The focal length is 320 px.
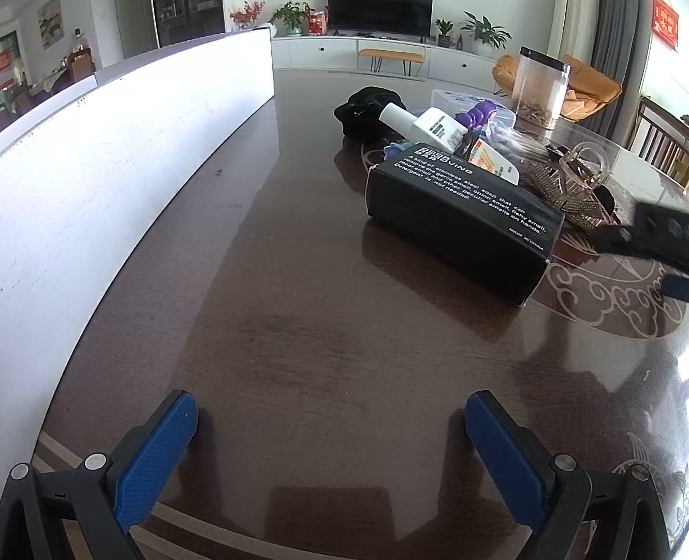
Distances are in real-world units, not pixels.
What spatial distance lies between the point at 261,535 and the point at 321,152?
0.843 ft

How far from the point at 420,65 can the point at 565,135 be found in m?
2.424

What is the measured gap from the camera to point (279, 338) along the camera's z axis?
0.132 meters

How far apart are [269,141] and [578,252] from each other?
26.8cm

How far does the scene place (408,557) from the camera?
7.4 centimetres

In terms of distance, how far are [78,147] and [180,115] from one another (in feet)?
0.331

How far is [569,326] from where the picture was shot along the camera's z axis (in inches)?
5.52

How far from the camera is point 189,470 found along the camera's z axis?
0.300ft

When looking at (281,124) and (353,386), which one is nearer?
(353,386)

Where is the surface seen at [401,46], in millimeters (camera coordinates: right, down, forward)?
(499, -1963, 2112)

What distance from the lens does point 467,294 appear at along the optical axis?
5.98 inches

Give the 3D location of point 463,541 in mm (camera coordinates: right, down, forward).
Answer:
(44, 89, 77)

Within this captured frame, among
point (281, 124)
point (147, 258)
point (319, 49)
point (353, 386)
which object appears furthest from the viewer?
point (319, 49)

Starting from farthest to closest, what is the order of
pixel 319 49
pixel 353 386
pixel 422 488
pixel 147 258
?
pixel 319 49 → pixel 147 258 → pixel 353 386 → pixel 422 488

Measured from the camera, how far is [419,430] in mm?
107

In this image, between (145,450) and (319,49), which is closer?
(145,450)

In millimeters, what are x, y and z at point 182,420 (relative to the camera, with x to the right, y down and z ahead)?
(-55, 47, 91)

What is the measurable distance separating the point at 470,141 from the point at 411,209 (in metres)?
0.099

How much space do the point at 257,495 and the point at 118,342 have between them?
100mm

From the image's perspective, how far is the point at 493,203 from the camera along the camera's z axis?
0.146 m

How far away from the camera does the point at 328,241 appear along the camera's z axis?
17.4 cm

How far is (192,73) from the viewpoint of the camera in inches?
7.31

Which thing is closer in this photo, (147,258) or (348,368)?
(348,368)
